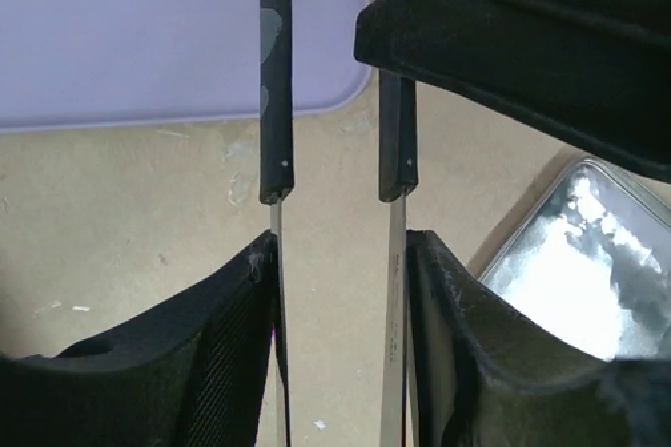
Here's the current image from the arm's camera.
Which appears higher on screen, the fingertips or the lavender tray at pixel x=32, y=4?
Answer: In the picture, the lavender tray at pixel x=32, y=4 appears higher than the fingertips.
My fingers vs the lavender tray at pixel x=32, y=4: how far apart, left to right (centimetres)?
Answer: My estimate is 19.9 centimetres left.
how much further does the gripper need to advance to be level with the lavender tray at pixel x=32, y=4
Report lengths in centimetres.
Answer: 20.6 centimetres ahead.
